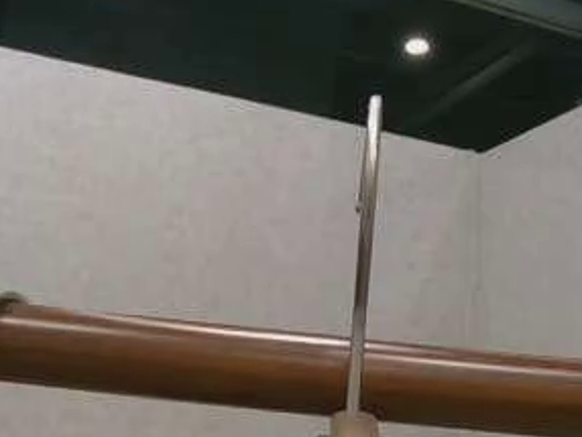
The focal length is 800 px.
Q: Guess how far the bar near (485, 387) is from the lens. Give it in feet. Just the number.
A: 0.6
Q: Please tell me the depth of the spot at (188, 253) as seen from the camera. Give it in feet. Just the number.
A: 7.0
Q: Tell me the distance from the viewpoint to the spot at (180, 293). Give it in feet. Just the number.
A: 6.9
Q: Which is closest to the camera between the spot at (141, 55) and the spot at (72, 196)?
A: spot at (72, 196)
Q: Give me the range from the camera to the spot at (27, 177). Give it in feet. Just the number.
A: 6.7
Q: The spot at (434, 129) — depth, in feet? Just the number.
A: 20.8
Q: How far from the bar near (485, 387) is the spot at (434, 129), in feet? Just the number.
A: 20.6
